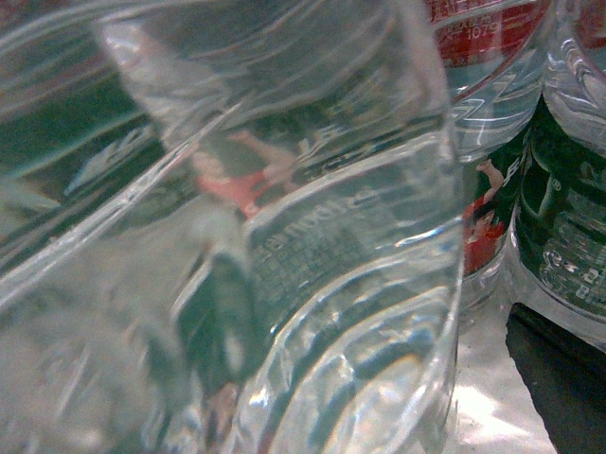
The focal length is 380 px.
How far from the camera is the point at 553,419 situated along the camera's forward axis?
0.082m

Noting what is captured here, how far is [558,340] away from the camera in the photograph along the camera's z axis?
0.080 m

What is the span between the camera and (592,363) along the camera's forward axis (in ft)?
0.241

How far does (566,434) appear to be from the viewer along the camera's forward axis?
0.258 feet

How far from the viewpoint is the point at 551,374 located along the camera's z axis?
3.18 inches

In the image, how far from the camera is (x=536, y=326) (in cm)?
8.5

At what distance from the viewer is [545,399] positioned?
0.276 ft
